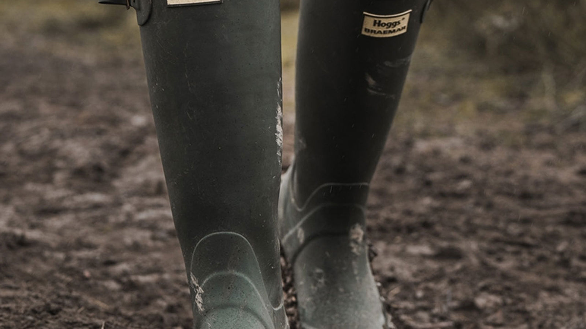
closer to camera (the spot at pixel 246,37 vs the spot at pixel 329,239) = The spot at pixel 246,37
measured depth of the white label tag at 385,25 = 40 inches
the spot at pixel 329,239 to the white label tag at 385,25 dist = 11 inches
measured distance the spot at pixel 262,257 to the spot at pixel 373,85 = 9 inches
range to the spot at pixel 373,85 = 42 inches
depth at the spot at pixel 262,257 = 39 inches
